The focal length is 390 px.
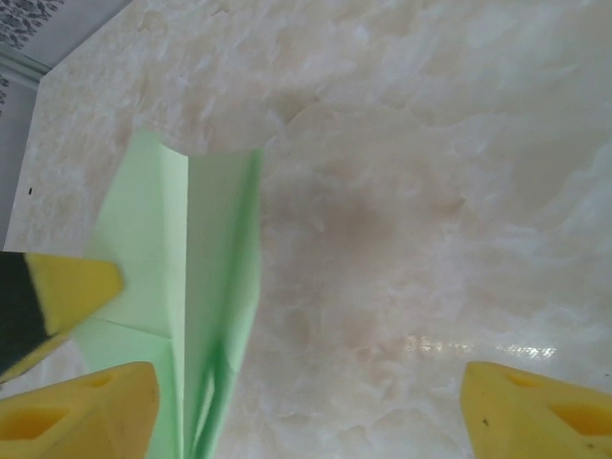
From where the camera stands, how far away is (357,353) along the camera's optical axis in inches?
8.31

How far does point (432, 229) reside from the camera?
0.660 feet

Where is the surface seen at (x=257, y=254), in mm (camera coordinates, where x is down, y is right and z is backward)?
(17, -33, -269)

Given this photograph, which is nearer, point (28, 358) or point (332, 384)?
point (28, 358)

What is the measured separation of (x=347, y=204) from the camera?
0.771 ft

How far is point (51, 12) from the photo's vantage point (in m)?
0.599

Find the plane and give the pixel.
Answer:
(203,289)

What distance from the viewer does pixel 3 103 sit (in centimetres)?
63.7

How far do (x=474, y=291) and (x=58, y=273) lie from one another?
179 millimetres

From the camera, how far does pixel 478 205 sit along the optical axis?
7.48 inches

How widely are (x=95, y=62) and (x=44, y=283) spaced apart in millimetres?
471

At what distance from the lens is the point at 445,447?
0.578 ft

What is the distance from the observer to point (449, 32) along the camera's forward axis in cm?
21.8

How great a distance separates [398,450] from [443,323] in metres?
0.065

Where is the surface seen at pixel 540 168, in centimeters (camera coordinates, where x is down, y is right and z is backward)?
(-2.8, 10.7, -17.7)

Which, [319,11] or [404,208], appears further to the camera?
[319,11]

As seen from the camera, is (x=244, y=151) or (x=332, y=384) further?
(x=244, y=151)

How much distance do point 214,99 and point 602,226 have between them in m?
0.289
